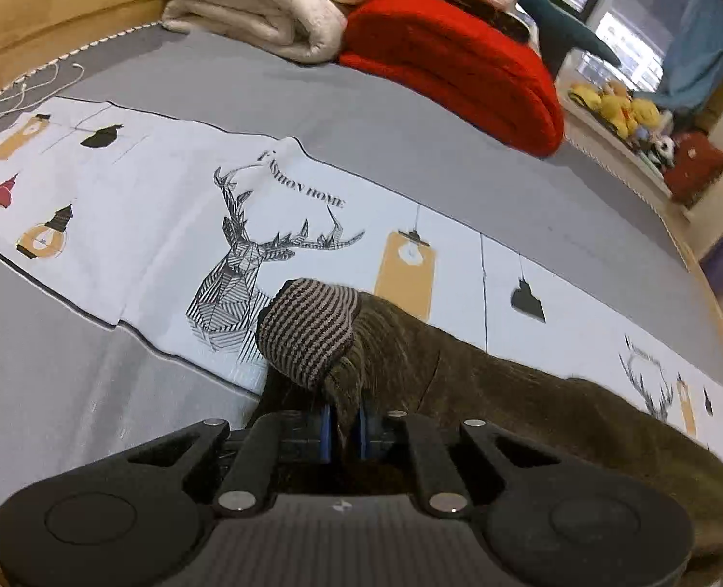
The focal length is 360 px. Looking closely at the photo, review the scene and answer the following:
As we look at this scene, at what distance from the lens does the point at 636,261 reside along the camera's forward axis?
70.4 cm

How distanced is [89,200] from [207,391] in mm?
257

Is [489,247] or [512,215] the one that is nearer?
[489,247]

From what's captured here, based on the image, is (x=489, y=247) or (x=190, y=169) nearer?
(x=190, y=169)

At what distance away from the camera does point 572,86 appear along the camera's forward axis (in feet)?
4.396

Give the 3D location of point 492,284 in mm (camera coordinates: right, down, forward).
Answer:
(161, -12, 424)

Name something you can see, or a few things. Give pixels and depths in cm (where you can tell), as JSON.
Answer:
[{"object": "pants", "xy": [476, 373]}, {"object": "white printed runner", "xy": [161, 219], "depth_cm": 31.1}, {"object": "grey sheet", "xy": [306, 93], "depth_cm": 59.1}, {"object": "striped knit waistband", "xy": [306, 330]}, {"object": "folded red blanket", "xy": [451, 65], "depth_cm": 67.2}]

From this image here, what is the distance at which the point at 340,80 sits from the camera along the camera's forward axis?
0.677m

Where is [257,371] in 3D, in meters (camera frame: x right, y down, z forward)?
(-0.078, 0.058, 0.259)

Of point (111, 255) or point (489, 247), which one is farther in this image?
point (489, 247)

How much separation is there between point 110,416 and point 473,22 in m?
0.937

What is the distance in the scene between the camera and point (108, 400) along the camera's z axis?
0.197 meters

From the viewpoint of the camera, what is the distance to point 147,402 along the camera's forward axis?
211 millimetres

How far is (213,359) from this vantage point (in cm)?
25.1

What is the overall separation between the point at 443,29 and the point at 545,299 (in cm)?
59.9

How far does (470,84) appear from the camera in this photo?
0.698 meters

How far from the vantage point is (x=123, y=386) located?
20.8cm

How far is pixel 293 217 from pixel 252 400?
20.7 cm
